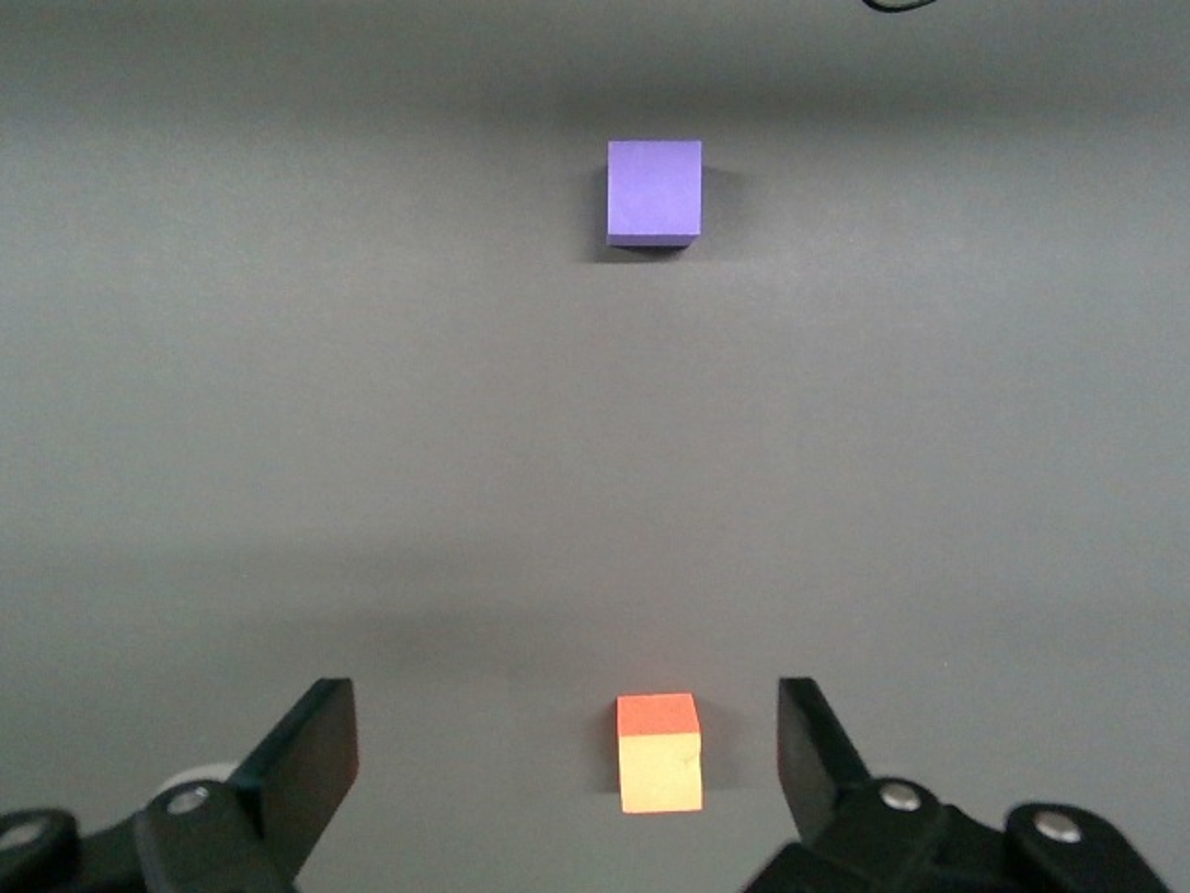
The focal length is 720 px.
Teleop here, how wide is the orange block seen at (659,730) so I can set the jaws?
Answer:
Approximately 5.9cm
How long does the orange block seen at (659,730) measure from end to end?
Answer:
Approximately 8.4cm
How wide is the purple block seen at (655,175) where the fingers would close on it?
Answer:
Approximately 6.0cm
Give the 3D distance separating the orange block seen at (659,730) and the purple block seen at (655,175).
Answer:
Approximately 39.5cm
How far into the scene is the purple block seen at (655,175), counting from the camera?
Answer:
Approximately 47.3cm
